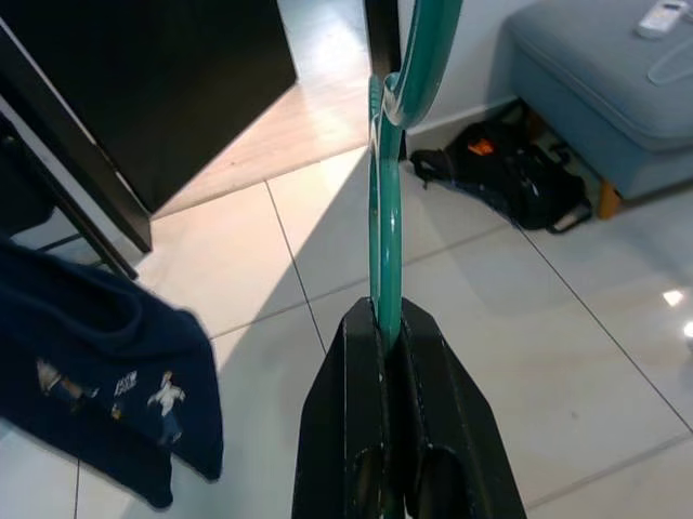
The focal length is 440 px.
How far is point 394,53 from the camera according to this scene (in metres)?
0.99

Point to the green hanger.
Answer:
(387,185)

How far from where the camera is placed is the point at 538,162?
3.528ft

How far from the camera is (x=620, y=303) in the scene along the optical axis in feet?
2.92

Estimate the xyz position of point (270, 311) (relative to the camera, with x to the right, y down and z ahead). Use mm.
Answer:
(-180, 147, 1028)

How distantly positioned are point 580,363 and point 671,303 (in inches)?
9.26

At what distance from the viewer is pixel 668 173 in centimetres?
83.4

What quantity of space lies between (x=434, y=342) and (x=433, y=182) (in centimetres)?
112.8

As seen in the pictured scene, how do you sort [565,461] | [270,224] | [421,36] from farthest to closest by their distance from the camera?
[270,224]
[565,461]
[421,36]

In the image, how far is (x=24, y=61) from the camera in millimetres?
887

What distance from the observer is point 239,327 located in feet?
3.33

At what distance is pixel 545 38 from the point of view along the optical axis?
0.93 meters

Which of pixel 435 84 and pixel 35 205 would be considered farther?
pixel 35 205

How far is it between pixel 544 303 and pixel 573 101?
42.8cm

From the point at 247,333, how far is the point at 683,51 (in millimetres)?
1039

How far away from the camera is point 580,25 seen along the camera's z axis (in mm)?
898

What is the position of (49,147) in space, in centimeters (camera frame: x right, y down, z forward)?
(-64.5, -22.1, 93.8)

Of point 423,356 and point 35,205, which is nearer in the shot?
point 423,356
